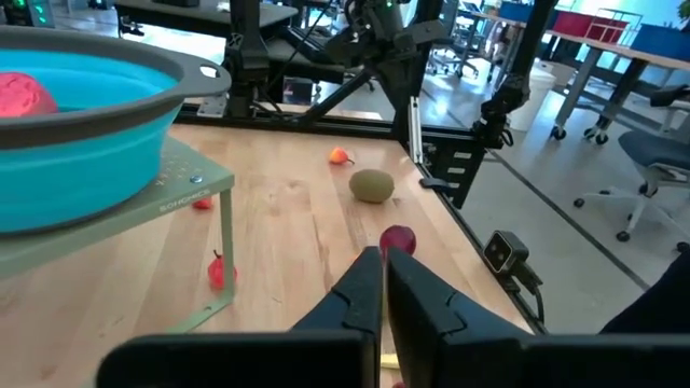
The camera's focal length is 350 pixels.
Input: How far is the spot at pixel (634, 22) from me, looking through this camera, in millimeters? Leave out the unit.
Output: 3309
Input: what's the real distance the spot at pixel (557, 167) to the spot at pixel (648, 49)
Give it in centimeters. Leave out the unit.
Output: 125.4
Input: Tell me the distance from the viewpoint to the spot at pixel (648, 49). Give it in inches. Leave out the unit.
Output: 117.1
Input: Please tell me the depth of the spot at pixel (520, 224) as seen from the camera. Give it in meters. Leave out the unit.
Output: 2.154
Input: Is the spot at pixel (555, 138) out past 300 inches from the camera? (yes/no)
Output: no
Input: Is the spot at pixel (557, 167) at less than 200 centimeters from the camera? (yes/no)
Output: no
